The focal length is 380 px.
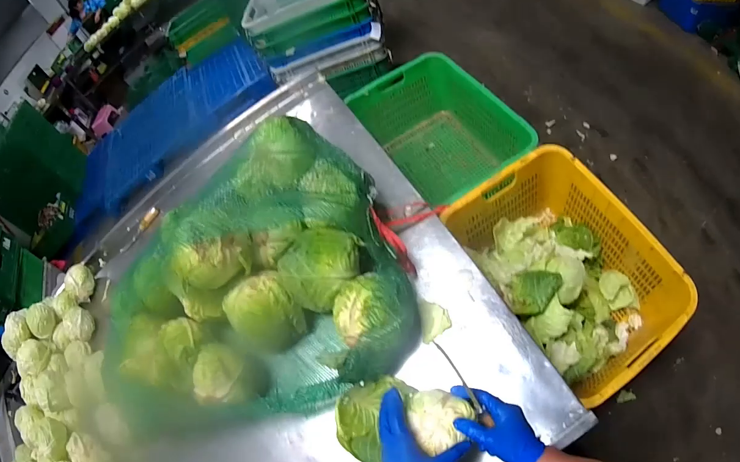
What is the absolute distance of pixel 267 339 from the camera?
2.117 ft

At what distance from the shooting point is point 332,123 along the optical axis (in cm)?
93.4

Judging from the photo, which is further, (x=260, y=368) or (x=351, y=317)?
(x=260, y=368)

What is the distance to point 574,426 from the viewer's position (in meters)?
0.440

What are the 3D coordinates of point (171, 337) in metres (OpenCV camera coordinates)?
(-0.398, 0.204, 0.651)

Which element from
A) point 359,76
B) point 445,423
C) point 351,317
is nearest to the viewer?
point 445,423

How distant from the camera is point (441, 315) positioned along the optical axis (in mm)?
624

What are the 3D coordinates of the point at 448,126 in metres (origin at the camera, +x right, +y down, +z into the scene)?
(0.300, -0.410, 1.409)

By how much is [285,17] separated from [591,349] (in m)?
1.714

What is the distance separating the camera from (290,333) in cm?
66.6

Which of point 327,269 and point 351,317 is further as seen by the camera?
point 327,269

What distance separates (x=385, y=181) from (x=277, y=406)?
50.5cm

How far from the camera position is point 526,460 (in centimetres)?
37.8

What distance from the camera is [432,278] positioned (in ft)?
2.196

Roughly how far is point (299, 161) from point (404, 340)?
14.53 inches

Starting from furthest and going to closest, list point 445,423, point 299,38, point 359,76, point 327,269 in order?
point 359,76 > point 299,38 > point 327,269 > point 445,423

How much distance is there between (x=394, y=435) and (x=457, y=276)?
0.314 m

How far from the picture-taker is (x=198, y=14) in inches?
104.80

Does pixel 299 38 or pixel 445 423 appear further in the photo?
pixel 299 38

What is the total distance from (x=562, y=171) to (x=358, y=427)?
32.70 inches

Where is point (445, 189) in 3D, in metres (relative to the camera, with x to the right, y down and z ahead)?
(0.259, -0.143, 1.276)

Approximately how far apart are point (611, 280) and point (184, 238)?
1.034 meters

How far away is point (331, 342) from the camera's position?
685 mm
